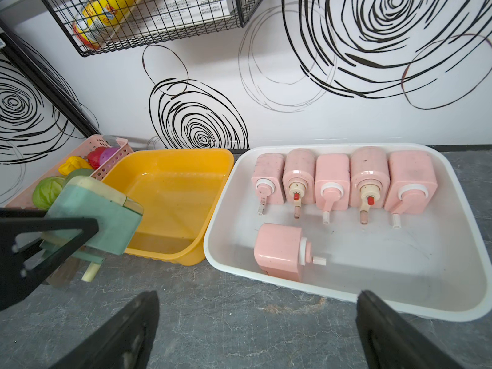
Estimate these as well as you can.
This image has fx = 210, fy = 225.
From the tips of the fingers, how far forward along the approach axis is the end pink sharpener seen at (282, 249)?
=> 15.1 centimeters
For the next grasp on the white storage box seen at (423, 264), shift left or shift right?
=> Right
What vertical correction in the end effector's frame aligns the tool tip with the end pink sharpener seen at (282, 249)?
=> 11.1 centimeters down
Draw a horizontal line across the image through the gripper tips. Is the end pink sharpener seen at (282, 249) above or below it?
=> Above
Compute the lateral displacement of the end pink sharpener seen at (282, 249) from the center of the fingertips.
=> 3.3 centimeters right
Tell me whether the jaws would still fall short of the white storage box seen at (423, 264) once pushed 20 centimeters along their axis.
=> No
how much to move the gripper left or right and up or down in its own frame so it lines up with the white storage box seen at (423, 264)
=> 23.6 centimeters right, 13.8 centimeters down
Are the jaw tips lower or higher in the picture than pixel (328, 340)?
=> Higher
